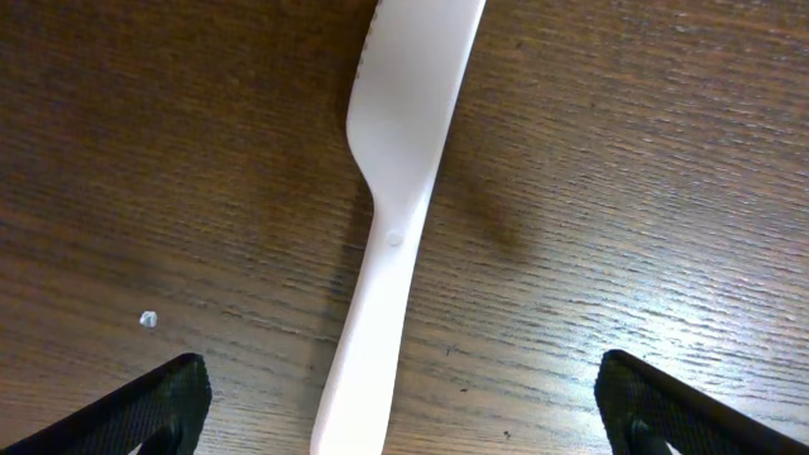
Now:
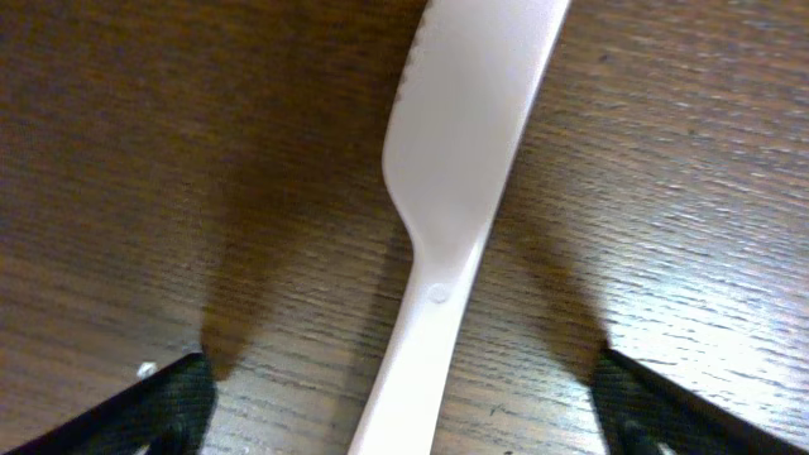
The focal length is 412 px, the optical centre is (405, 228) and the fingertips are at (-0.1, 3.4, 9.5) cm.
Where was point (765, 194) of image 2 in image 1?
[655, 156]
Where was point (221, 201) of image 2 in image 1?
[214, 165]
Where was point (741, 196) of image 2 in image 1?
[636, 158]
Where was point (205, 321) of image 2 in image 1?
[199, 272]
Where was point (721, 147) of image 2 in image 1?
[616, 117]
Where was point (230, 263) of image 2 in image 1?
[222, 220]
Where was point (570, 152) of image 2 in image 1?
[498, 121]
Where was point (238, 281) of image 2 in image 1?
[228, 235]
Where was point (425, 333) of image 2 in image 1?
[384, 281]
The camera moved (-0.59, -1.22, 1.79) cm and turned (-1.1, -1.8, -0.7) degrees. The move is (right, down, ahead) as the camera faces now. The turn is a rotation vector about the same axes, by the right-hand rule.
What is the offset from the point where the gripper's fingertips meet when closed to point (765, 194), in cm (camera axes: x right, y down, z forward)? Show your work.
Same point in image 1: (655, 156)
Lens distortion: small
Corrected for the turn = (655, 156) rotated by (1.1, 1.8, 0.7) degrees = (675, 150)
Disparity in x = 675 - 765 = -90 px
Pixels from centre = 675 - 405 = 270 px
Depth = (focal length * move right - pixels from centre * move ahead) / disparity = (412 * (-0.59) - 270 * 1.79) / (-90) = (-243.08 - 483.3) / (-90) = -726.38 / (-90) = 8.1 cm
Right of the camera = (x - centre x) * depth / focal length = (765 - 405) * 8.1 / 412 = 7.1 cm
Down from the camera = (y - centre y) * depth / focal length = (194 - 228) * 8.1 / 412 = -0.7 cm
From the fingertips = (right, down, depth) - fingertips = (7.1, -0.7, 8.1) - (-0.1, 3.4, 9.5) = (7.2, -4.1, -1.4) cm
Would closing now pinch that exact spot? no
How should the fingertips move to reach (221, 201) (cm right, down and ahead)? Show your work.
Same point in image 1: (214, 165)
Lens distortion: small
Corrected for the turn = (214, 165) rotated by (1.1, 1.8, 0.7) degrees = (230, 156)
Disparity in y = 156 - 201 = -45 px
Pixels from centre = 156 - 228 = -72 px
Depth = (focal length * move down - pixels from centre * move ahead) / disparity = (412 * (-1.22) - (-72) * 1.79) / (-45) = (-502.64 - (-128.88)) / (-45) = -373.76 / (-45) = 8.3 cm
Right of the camera = (x - centre x) * depth / focal length = (221 - 405) * 8.3 / 412 = -3.7 cm
Down from the camera = (y - centre y) * depth / focal length = (201 - 228) * 8.3 / 412 = -0.5 cm
From the fingertips = (right, down, depth) - fingertips = (-3.7, -0.5, 8.3) - (-0.1, 3.4, 9.5) = (-3.6, -3.9, -1.2) cm
Would closing now pinch that exact spot? no
